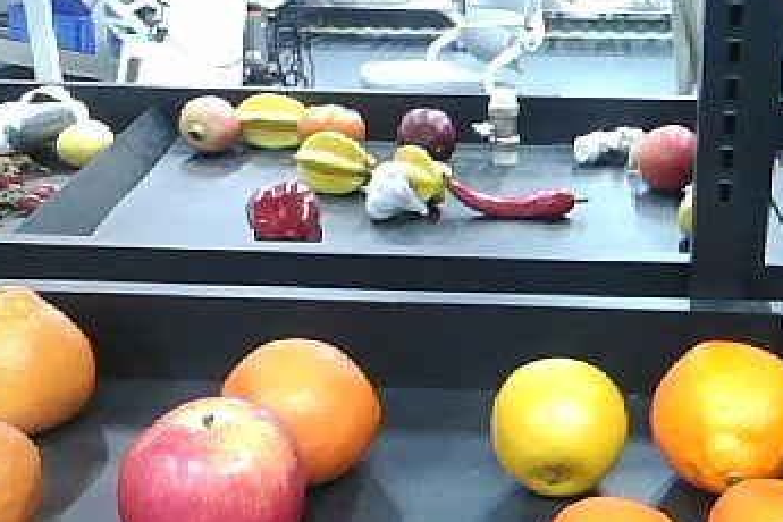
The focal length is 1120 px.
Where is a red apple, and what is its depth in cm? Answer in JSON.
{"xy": [212, 480], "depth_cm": 56.5}
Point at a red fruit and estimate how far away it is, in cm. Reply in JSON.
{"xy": [666, 150], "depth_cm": 133.4}
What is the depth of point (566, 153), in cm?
155.0
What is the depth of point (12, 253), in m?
0.924
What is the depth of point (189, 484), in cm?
56.2
